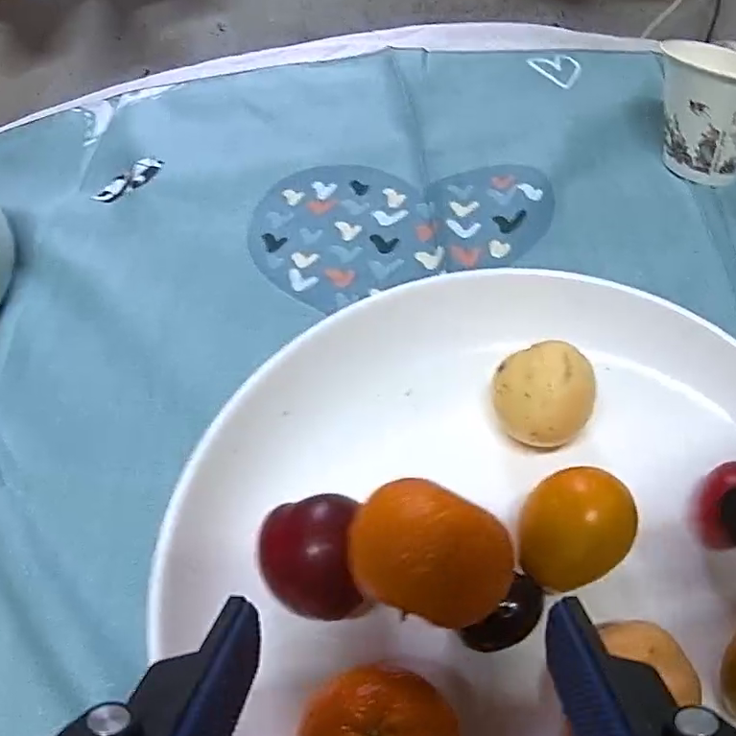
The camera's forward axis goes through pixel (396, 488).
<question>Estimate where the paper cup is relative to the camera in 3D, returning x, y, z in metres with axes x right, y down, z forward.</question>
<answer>(0.183, -0.200, 0.266)</answer>
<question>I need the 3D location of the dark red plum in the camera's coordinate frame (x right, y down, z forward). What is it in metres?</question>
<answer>(-0.027, 0.029, 0.167)</answer>
